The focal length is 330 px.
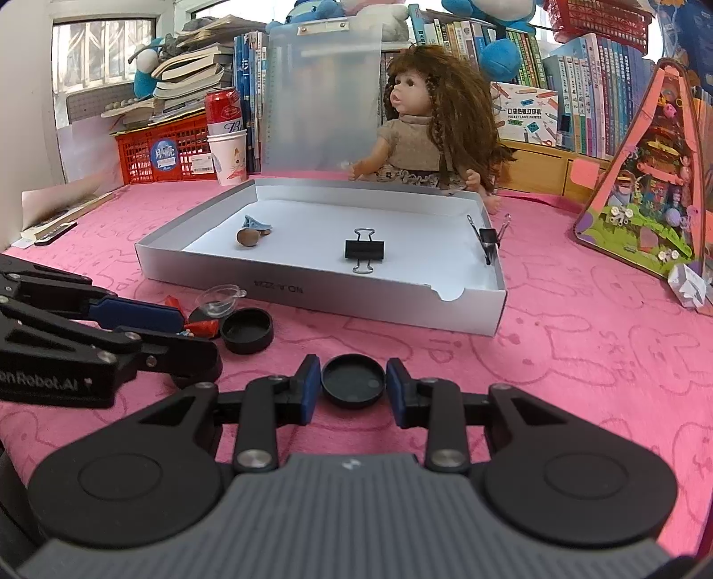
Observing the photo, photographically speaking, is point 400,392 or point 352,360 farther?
point 352,360

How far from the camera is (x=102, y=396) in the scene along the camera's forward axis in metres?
0.084

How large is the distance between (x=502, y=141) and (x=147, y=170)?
2.585 feet

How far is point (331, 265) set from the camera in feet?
0.927

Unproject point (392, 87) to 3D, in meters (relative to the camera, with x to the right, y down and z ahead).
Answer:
(0.058, -0.287, 0.424)

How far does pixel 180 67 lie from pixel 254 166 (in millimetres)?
292

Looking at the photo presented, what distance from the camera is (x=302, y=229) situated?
0.352 m

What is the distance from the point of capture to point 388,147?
0.449 metres

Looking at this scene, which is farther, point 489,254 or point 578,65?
point 578,65

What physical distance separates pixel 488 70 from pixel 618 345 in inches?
17.96

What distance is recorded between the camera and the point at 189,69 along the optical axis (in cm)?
51.4

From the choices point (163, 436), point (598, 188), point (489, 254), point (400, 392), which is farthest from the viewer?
point (598, 188)

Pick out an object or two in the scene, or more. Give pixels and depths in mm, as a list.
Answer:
- black binder clip [364, 249]: 282 mm
- doll [427, 129]: 414 mm
- open grey cardboard tray [321, 292]: 218 mm
- blue cap [256, 223]: 330 mm

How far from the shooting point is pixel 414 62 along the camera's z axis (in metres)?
0.363

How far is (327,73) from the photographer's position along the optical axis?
0.508m

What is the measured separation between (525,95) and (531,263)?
0.328 metres

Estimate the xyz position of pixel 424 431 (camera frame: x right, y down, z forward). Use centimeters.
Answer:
(3.5, 7.2, 14.7)

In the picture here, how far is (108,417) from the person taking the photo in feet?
0.465
